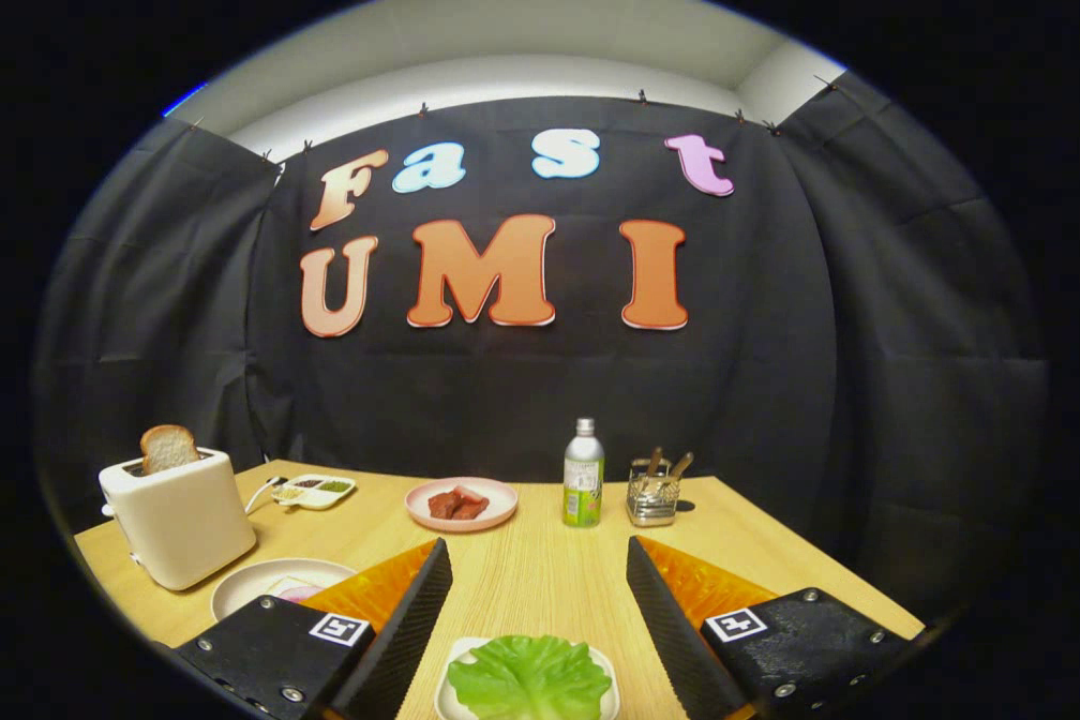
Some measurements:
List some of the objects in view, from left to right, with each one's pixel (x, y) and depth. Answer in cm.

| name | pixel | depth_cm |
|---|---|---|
| white plate | [290, 493] | 53.6 |
| orange letter | [321, 321] | 86.3 |
| orange letter | [354, 178] | 78.6 |
| blue letter | [438, 165] | 75.2 |
| brown meat piece | [443, 506] | 54.2 |
| pink plate | [504, 500] | 61.7 |
| orange letter | [513, 257] | 76.2 |
| blue letter | [563, 152] | 70.6 |
| green bottle | [584, 455] | 51.4 |
| metal utensil holder | [650, 500] | 51.3 |
| orange letter | [654, 304] | 74.7 |

